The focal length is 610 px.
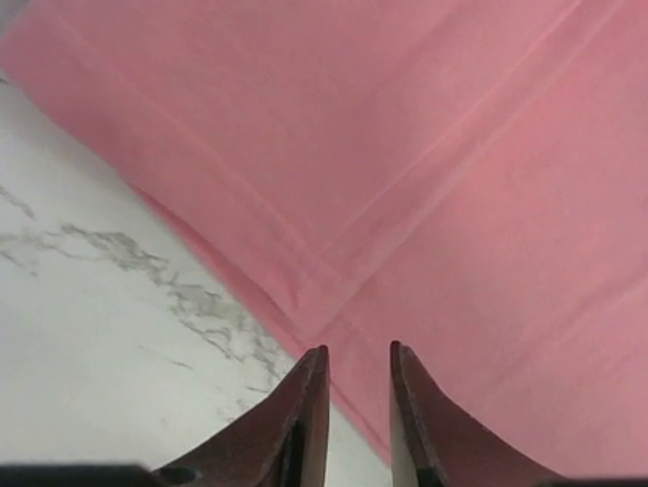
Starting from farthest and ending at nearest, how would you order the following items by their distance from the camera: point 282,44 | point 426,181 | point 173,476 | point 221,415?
point 221,415
point 426,181
point 282,44
point 173,476

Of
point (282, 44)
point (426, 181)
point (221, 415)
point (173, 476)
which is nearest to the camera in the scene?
point (173, 476)

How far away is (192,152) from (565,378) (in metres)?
0.17

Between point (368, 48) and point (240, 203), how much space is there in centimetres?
6.5

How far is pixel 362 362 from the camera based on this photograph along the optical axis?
0.23m

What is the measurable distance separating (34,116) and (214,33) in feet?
0.20

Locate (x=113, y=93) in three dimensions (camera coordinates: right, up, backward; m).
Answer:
(-0.064, 0.045, -0.192)

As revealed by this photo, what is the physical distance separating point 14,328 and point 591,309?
0.22m

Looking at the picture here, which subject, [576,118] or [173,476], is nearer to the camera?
[173,476]

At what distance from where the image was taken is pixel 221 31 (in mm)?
190

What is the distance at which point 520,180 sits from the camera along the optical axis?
217 mm

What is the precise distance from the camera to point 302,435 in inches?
4.15

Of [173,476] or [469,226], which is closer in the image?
[173,476]

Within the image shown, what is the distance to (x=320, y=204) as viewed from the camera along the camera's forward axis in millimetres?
211

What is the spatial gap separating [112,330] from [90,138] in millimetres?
67

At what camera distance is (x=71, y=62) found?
7.40 inches

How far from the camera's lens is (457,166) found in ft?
0.70

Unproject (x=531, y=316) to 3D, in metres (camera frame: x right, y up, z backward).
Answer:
(0.083, -0.029, -0.237)

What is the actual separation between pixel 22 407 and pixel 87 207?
8.0cm

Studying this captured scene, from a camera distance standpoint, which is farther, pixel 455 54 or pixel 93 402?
pixel 93 402

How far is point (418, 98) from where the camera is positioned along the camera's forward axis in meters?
0.20

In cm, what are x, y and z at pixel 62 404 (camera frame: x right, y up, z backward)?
(-9.5, -5.9, -22.3)

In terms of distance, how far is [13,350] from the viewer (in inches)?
8.42
